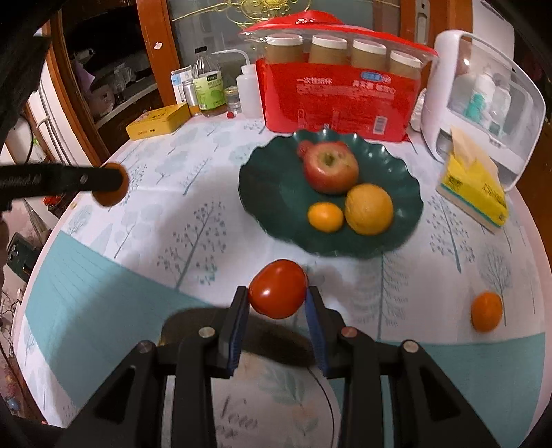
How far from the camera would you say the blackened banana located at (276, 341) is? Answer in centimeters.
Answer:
14.5
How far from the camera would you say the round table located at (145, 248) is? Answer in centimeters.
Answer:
23.7
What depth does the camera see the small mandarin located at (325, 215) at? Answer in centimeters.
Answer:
20.7
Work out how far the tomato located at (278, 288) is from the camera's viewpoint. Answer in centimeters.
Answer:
10.7
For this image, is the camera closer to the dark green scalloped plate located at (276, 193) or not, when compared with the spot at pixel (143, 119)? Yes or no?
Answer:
Yes.
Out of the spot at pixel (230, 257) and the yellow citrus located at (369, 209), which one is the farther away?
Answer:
spot at pixel (230, 257)
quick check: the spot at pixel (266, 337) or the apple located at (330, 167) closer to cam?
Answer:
spot at pixel (266, 337)
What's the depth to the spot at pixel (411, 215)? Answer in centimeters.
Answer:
21.1
